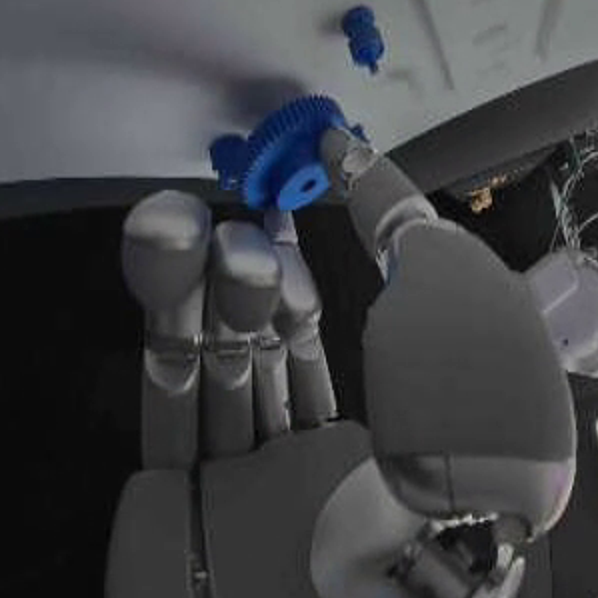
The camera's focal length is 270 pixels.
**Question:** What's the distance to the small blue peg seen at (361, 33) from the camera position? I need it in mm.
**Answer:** Around 78 mm.

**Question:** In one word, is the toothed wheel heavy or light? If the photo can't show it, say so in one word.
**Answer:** Unknown

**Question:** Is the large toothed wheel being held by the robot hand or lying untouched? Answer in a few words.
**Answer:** Held by the robot hand

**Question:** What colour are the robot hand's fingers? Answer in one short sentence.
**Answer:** The robot hand's fingers are grey.

